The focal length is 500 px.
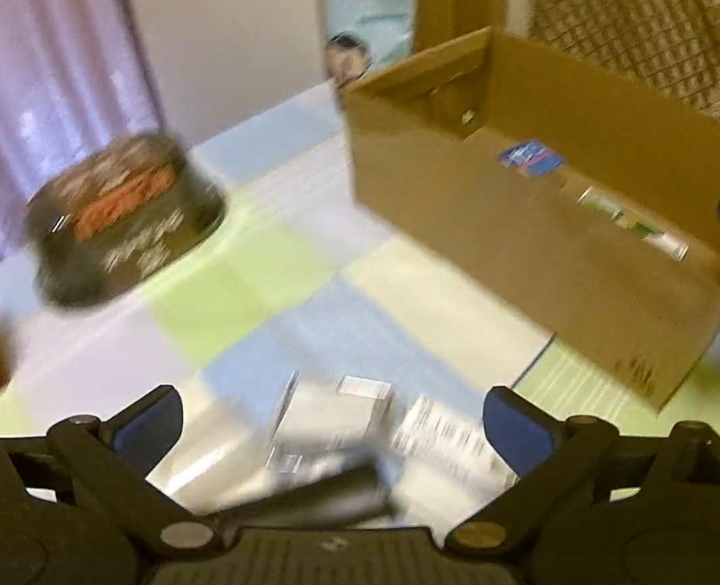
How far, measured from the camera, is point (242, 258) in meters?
0.437

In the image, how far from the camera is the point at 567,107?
1.493 feet

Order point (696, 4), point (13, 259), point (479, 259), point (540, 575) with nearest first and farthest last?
point (540, 575), point (479, 259), point (13, 259), point (696, 4)

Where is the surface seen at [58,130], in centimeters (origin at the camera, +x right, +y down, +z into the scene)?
(-81.9, -43.6, 113.6)

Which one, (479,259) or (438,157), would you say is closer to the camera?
(438,157)

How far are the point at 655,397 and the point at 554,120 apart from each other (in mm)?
308

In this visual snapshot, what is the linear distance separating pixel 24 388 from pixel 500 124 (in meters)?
0.556

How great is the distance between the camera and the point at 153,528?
0.200 feet

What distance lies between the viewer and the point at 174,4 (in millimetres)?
889

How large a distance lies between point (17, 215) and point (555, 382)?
1.413m

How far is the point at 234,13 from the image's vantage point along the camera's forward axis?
2.509ft

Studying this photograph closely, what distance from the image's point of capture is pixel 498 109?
52.9 cm

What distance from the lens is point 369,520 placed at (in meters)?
0.265

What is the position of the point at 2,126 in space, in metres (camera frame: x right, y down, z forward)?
(-0.936, -0.429, 1.016)

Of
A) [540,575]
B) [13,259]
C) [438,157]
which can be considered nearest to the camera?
[540,575]

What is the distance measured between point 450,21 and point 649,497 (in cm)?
91.5

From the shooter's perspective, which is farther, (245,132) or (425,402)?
(245,132)

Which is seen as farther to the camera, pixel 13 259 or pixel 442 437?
pixel 13 259

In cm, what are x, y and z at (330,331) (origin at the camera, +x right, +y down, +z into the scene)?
(-2.2, 3.0, 38.1)

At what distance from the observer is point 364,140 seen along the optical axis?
1.330ft

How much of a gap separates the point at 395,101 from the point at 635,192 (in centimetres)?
26.1

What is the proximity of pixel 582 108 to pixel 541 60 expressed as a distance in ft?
0.210

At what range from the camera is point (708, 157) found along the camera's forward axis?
35.9 cm
